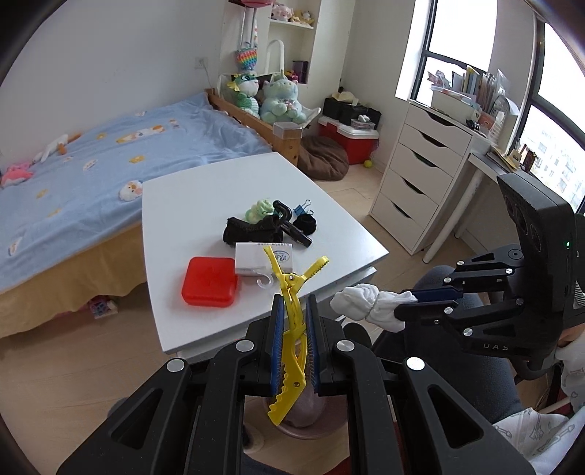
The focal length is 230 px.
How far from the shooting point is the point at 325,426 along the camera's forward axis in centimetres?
42.3

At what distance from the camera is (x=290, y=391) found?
0.10 m

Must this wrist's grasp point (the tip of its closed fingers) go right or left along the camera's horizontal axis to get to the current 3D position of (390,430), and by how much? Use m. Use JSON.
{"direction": "right", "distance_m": 0.025}

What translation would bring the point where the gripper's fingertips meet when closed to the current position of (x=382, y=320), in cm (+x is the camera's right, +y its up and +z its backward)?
(7.7, -2.9, -4.9)

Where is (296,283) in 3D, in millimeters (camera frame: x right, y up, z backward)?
(1, -20, -125)

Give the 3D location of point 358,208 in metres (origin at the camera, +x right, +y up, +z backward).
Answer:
(0.373, 0.232, -1.272)

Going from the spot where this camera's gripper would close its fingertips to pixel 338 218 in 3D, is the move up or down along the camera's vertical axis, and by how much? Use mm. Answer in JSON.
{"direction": "up", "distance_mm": 87}

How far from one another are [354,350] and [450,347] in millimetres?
269

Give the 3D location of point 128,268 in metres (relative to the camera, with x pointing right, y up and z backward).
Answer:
(-0.480, -0.059, -0.517)

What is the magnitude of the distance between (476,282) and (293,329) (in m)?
0.16

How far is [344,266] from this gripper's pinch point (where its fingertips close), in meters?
0.20

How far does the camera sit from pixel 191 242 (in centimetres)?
30.8

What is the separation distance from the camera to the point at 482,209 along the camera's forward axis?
1.04 m

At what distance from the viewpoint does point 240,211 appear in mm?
369

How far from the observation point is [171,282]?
0.26m

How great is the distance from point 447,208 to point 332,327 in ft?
3.46

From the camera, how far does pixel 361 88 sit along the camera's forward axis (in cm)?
147.4

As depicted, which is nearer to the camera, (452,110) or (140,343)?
(140,343)

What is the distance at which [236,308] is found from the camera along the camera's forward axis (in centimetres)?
24.9

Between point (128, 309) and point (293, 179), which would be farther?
point (128, 309)

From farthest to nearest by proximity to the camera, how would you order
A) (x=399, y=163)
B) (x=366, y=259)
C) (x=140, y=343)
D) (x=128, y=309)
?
(x=399, y=163)
(x=128, y=309)
(x=140, y=343)
(x=366, y=259)

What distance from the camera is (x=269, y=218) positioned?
0.29 meters

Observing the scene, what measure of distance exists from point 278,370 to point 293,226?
267mm

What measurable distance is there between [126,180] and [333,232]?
1.970 ft

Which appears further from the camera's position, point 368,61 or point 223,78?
point 368,61

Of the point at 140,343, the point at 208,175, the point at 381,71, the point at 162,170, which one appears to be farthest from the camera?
the point at 381,71

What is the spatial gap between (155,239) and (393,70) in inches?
72.82
